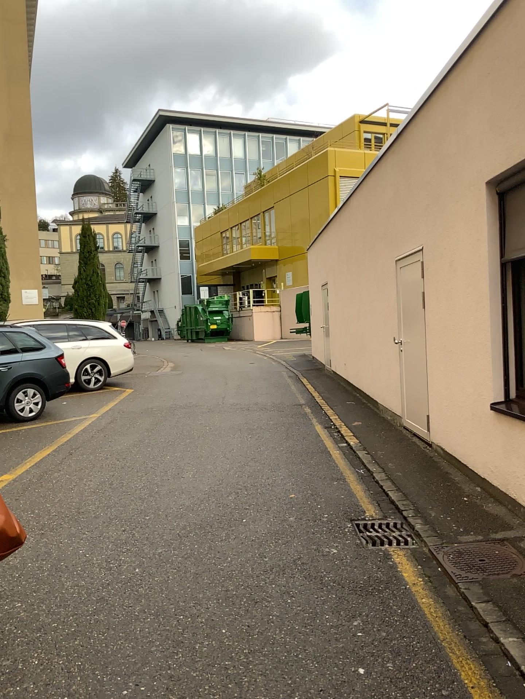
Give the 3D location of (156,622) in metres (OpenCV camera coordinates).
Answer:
(-0.54, 1.43, 2.95)

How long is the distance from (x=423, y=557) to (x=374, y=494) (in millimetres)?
1192

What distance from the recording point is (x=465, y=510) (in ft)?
14.2

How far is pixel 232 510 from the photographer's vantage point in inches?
178

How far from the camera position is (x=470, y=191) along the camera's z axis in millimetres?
4641

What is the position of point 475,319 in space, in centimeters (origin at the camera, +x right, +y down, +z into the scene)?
(171, -18, 462)

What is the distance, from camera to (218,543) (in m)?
3.93

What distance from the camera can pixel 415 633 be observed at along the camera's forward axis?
9.32 feet

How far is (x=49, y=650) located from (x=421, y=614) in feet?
6.06

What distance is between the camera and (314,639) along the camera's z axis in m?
2.80

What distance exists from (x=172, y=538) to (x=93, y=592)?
2.70ft

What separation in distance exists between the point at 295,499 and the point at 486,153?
308 centimetres

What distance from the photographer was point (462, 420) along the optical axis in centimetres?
498

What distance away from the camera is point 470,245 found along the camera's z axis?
465 cm

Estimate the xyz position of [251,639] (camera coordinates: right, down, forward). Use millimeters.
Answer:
(-47, 1436, 2805)

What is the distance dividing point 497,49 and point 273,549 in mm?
3754

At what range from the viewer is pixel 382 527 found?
4.16 metres
